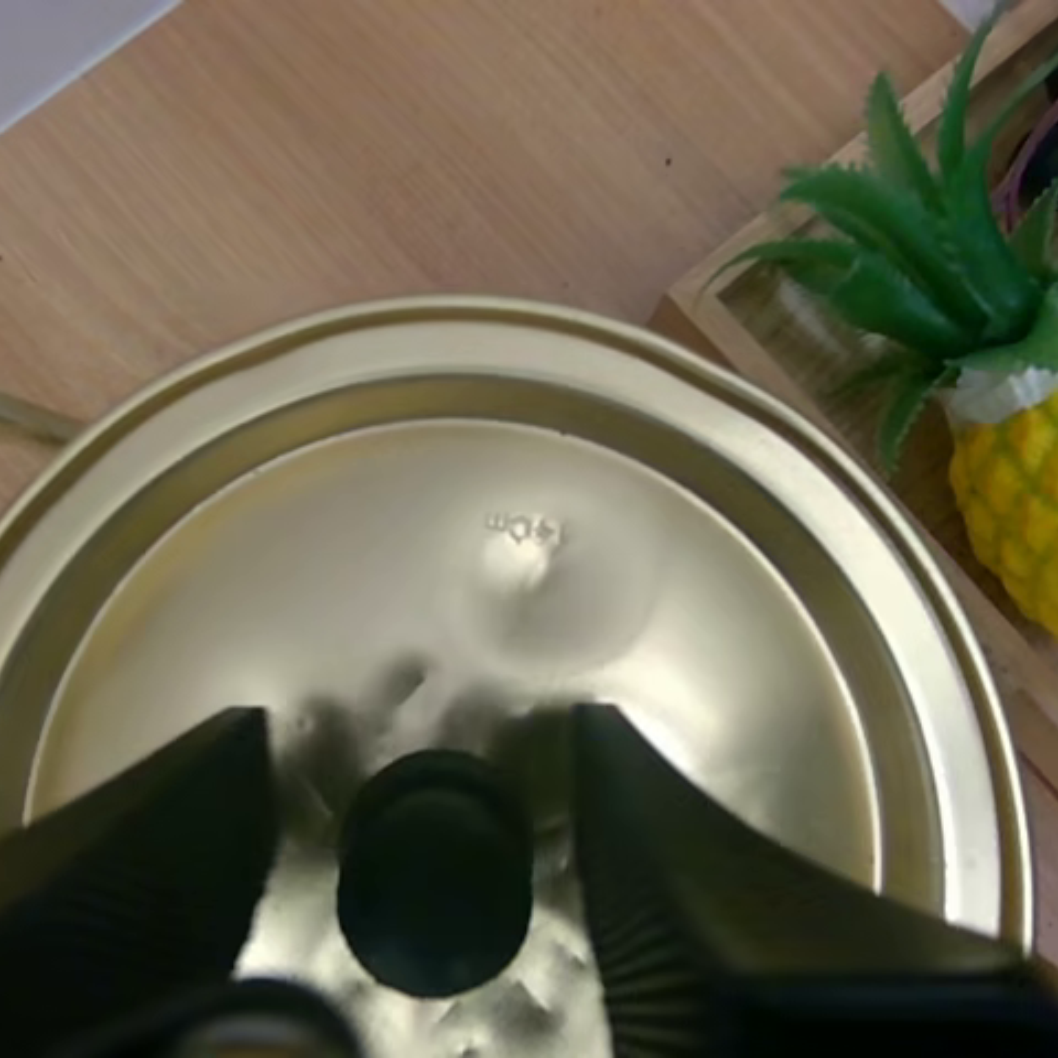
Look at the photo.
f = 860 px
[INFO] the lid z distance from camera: 13.6 centimetres
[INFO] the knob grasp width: 2.2 centimetres
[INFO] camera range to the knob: 9.6 centimetres
